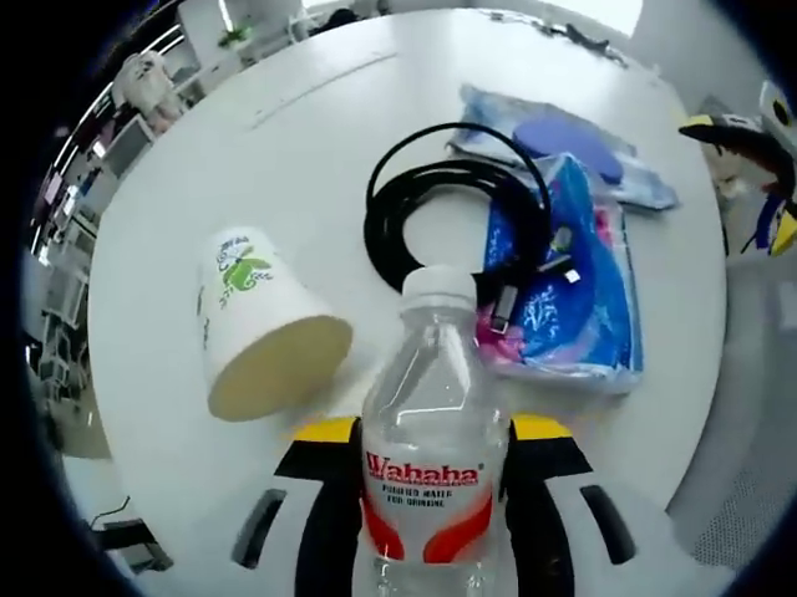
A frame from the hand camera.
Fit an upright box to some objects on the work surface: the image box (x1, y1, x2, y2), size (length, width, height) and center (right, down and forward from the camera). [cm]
1. white paper cup: [197, 228, 352, 420]; [8.5, 6.8, 6.6]; [-7.2, 1.2, 11.6] cm

